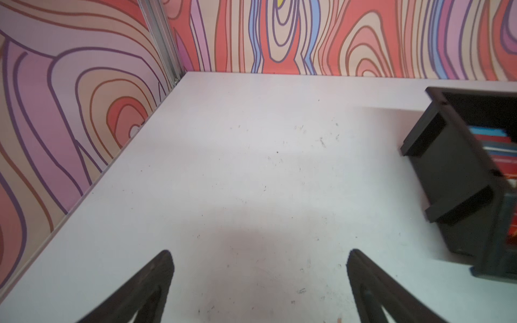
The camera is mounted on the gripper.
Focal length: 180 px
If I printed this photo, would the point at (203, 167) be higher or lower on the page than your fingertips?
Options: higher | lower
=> higher
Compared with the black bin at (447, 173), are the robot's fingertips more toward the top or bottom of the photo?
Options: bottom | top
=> bottom
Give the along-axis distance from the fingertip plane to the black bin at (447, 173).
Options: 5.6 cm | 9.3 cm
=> 9.3 cm
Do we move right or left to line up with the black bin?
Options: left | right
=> right
